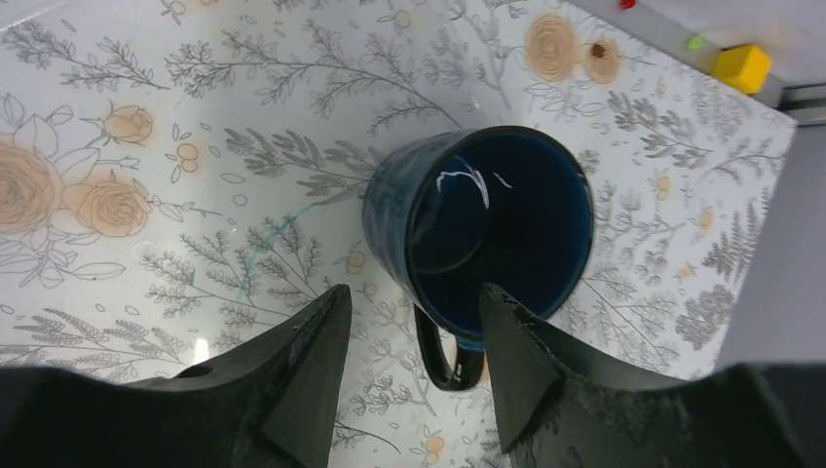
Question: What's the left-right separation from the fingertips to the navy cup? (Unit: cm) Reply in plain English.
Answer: 4 centimeters to the right to line up with the navy cup.

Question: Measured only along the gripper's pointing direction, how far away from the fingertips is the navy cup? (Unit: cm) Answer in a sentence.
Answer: The navy cup is 9 centimeters ahead.

